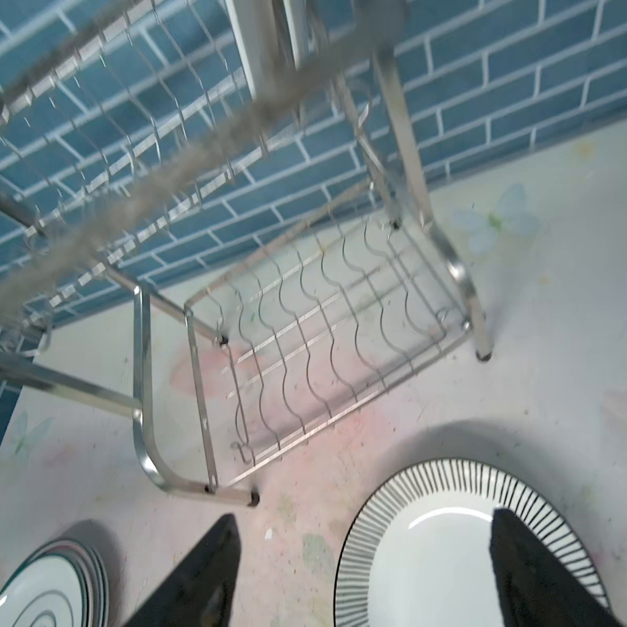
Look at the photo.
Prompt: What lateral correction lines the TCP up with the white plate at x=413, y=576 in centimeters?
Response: 4.8 to the right

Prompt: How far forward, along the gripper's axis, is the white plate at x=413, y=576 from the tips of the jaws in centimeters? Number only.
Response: 12.6

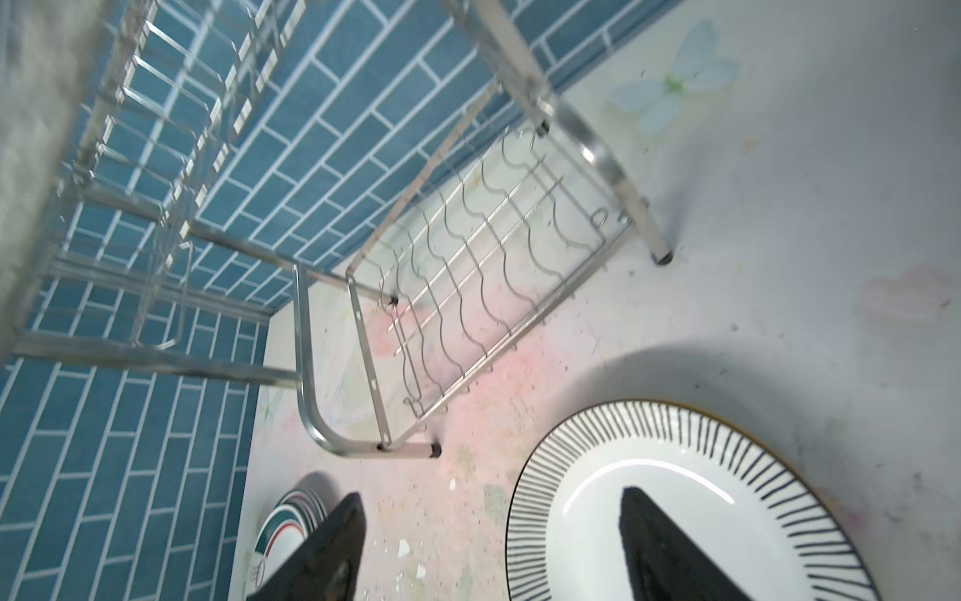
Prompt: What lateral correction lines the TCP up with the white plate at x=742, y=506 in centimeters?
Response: 15.6 to the right

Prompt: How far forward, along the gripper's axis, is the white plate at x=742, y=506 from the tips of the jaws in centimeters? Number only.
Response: 7.4

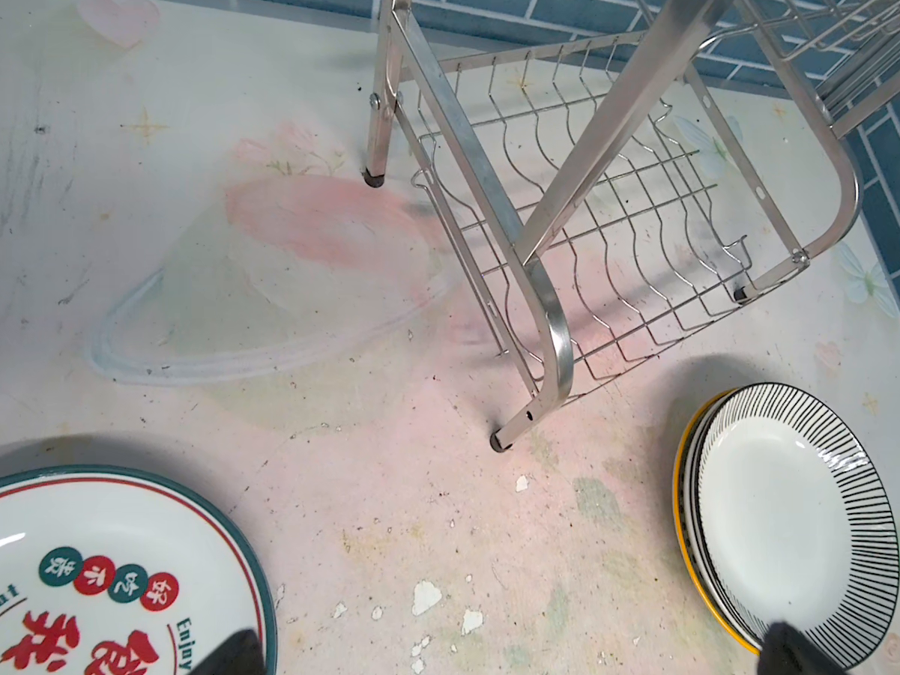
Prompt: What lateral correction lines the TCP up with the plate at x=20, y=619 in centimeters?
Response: 24.9 to the left

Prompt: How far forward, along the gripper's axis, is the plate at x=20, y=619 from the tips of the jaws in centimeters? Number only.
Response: 10.7

